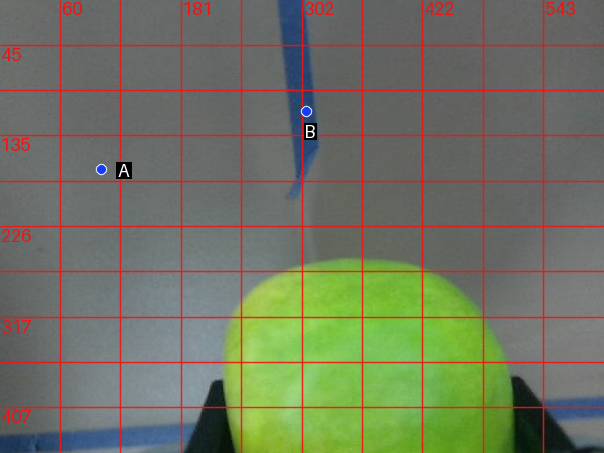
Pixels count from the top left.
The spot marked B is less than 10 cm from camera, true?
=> no
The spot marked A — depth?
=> about 25.5 cm
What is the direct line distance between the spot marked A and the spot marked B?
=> about 10.0 cm
